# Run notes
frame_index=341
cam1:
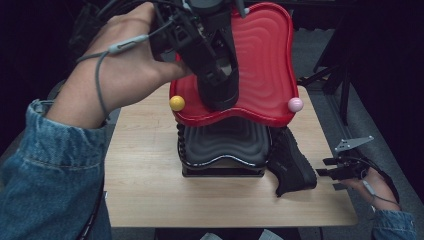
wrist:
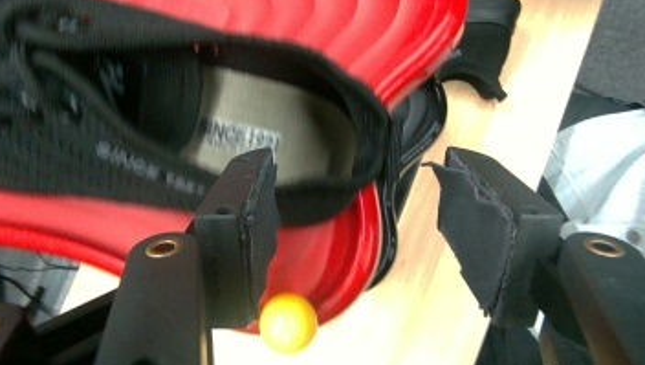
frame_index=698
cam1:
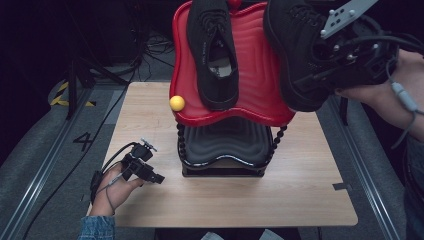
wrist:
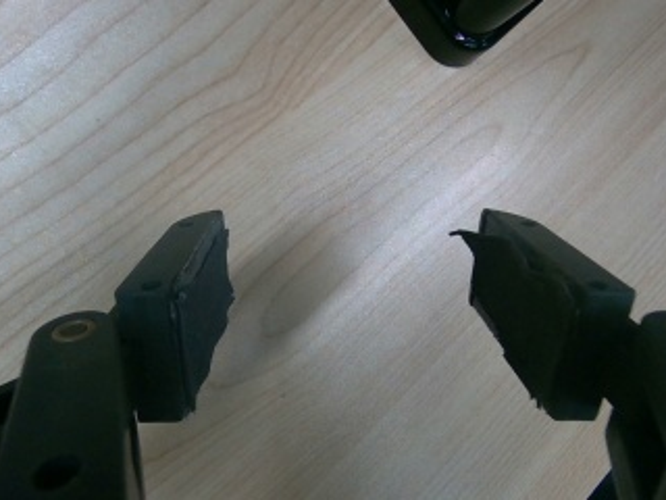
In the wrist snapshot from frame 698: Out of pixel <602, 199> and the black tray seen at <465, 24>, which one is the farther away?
Pixel <602, 199>
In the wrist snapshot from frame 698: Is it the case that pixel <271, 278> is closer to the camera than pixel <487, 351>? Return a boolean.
True
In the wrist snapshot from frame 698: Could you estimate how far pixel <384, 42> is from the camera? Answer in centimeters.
Approx. 14.3 cm
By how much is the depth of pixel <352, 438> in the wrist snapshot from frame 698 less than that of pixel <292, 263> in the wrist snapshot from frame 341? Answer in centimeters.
9.1 cm
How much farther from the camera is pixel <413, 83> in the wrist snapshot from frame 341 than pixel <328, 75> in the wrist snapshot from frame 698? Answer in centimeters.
11.3 cm
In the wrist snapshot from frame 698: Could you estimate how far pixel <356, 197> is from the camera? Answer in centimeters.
Approx. 14.1 cm
